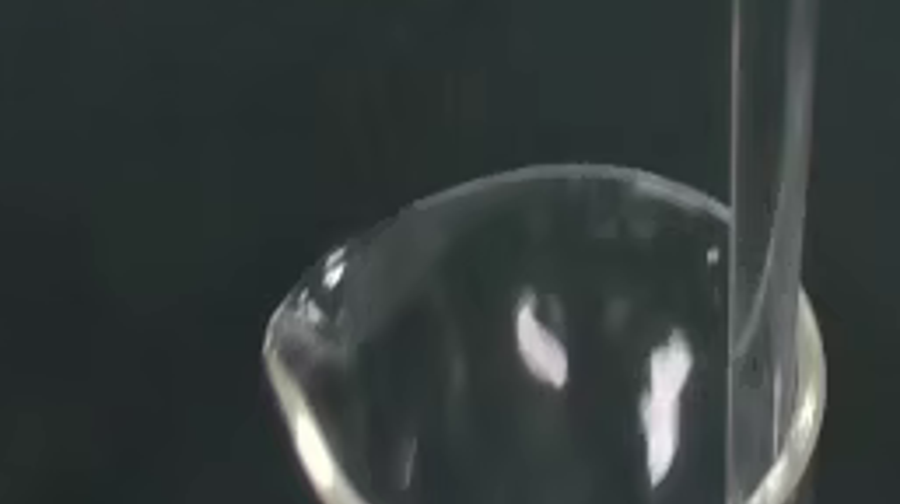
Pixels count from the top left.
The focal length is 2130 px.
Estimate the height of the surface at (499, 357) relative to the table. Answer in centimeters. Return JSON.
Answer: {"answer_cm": 6.9}
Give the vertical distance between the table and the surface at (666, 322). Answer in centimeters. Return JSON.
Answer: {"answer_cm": 7.7}
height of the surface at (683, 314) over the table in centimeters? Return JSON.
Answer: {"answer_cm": 7.9}
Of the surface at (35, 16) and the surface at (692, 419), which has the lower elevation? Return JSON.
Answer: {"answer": "surface at (35, 16)"}
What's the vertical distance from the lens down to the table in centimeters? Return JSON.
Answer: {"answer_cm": 31.7}
